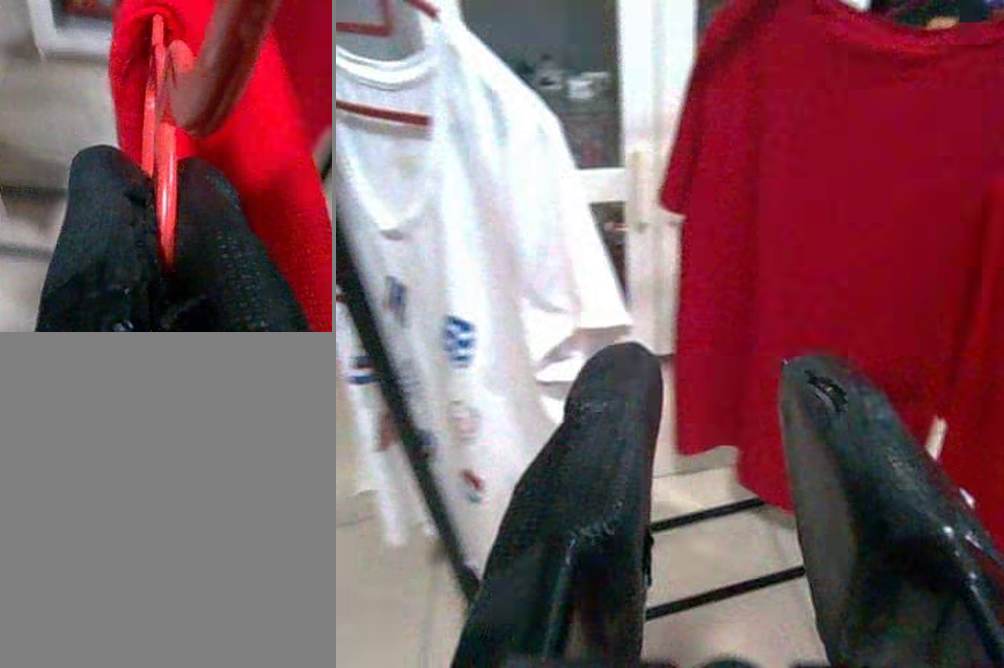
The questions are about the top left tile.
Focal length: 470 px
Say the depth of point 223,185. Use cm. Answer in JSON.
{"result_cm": 8.0}

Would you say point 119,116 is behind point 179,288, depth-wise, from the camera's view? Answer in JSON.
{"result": true}

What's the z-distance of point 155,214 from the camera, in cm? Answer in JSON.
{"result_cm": 7.4}

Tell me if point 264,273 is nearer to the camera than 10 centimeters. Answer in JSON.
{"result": true}

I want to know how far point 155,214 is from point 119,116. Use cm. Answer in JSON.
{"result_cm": 5.9}

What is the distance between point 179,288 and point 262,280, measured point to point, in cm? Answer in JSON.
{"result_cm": 1.1}

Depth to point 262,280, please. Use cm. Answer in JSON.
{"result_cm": 6.4}

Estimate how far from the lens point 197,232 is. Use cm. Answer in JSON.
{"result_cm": 7.0}

